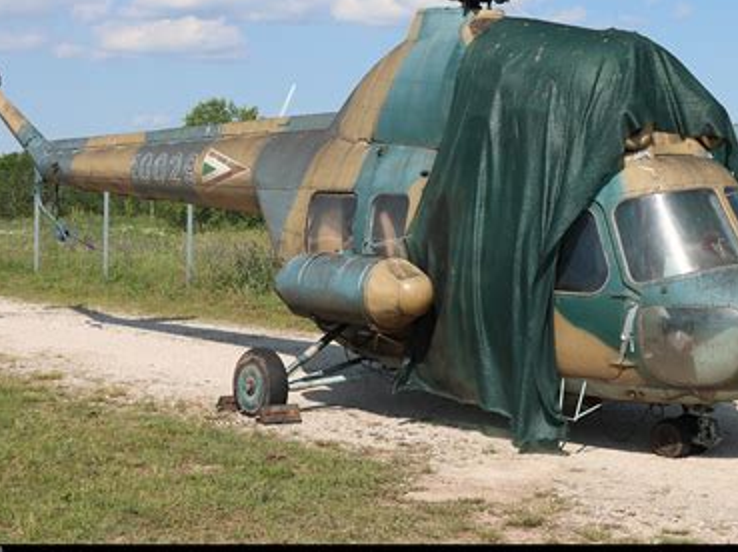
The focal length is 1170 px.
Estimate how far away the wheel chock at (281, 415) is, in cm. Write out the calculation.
Edges: (256, 417), (301, 416)
Actual size ≈ 38.5 cm
Size in the image = √((301 - 256)² + (417 - 416)²) = 45 px
Depth = focal length × actual size / size in the image = 1170 × 38.5 / 45 = 1001.0 cm
